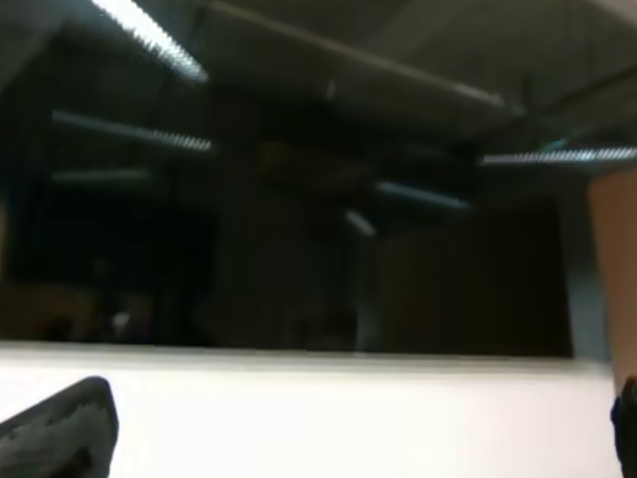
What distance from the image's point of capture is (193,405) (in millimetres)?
661

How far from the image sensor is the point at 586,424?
0.976m

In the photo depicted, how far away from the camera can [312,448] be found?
720 millimetres

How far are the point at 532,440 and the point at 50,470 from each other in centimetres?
98.1

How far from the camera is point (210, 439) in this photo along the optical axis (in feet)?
2.172

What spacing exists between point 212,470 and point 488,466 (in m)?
0.466

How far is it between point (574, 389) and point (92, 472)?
3.512ft

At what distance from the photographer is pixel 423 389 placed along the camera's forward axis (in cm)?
81.9

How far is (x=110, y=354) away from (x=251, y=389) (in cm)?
18.1

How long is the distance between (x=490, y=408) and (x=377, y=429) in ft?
0.762

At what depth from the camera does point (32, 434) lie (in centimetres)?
7.7

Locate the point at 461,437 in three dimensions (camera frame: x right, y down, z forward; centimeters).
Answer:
(23.5, 32.5, 83.3)

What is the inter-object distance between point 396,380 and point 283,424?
0.195 meters

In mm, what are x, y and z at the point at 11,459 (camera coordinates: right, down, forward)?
(-41, 29, 73)

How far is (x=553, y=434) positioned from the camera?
92.7 cm

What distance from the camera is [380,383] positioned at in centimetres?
78.8

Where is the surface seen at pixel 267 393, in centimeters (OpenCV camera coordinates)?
(-6.7, 20.7, 70.7)

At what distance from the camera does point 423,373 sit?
834 millimetres
